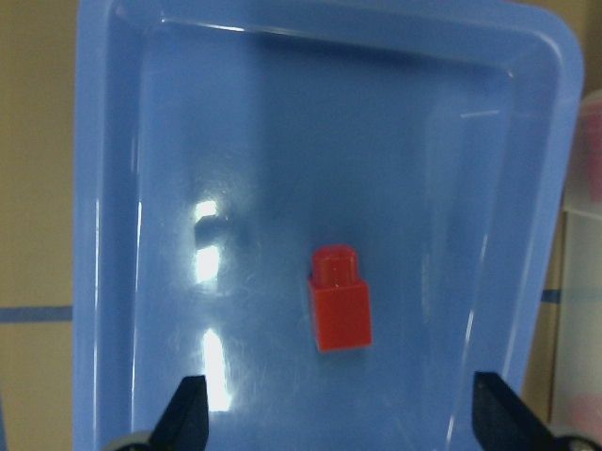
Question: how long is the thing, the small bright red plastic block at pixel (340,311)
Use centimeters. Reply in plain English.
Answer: Based on the photo, the length of the small bright red plastic block at pixel (340,311) is estimated at 6.3 centimeters.

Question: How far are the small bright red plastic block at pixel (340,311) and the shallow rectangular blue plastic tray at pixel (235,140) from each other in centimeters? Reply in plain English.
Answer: Between the small bright red plastic block at pixel (340,311) and the shallow rectangular blue plastic tray at pixel (235,140), the distance is 12.2 centimeters.

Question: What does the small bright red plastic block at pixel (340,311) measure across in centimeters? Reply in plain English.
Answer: The true width of the small bright red plastic block at pixel (340,311) is 3.3 centimeters.

